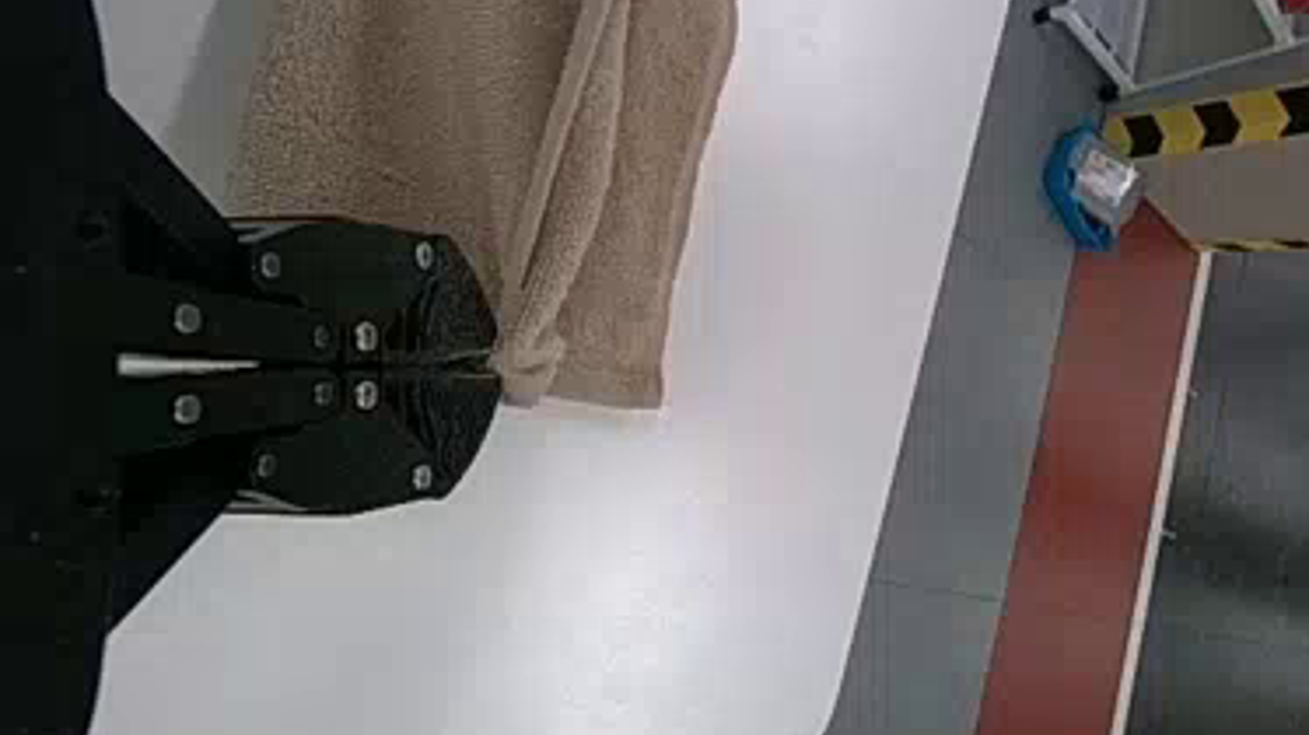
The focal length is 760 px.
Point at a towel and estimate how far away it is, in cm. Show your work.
Pixel: (421, 103)
Opposite edges: (251, 92), (693, 183)
Span in the image = √((693 - 251)² + (183 - 92)²) = 451 px
Real span ≈ 16.0 cm
Distance = focal length × real span / span in the image = 760 × 16.0 / 451 = 27.0 cm
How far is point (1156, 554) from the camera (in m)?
2.661
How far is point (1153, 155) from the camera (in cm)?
212.5
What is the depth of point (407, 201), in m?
0.255
